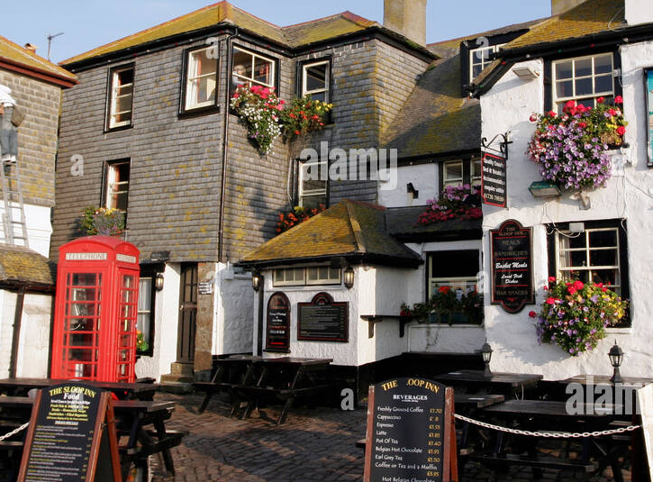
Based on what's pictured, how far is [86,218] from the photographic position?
66.1ft

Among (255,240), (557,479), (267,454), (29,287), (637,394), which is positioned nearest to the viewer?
(637,394)

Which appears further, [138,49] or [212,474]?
[138,49]

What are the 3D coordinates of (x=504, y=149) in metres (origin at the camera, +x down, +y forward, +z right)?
(-1.54, 12.48, 2.99)

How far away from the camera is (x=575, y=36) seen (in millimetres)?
11831

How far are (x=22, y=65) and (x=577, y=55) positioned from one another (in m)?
13.3

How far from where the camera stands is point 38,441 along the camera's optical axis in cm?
778

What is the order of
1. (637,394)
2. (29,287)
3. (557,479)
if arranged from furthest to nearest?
(29,287) → (557,479) → (637,394)

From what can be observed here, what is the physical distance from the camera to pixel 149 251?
19013 mm

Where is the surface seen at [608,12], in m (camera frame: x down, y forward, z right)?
(-3.81, 12.23, 4.69)

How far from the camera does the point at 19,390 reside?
38.4 feet

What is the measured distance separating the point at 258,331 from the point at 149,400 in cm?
596

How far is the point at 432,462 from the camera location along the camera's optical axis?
24.1 feet

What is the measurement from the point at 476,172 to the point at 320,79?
19.6 feet

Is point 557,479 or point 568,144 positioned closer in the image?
point 557,479

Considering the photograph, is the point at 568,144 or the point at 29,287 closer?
the point at 568,144

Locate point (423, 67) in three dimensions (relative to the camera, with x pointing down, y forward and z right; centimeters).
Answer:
(-499, 2129, 279)

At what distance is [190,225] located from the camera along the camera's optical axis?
18.3 meters

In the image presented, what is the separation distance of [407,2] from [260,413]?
12.7m

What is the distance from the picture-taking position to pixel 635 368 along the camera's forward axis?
11.1m

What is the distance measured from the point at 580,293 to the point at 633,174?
199 cm

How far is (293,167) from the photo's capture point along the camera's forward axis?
792 inches

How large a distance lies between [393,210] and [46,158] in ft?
29.0
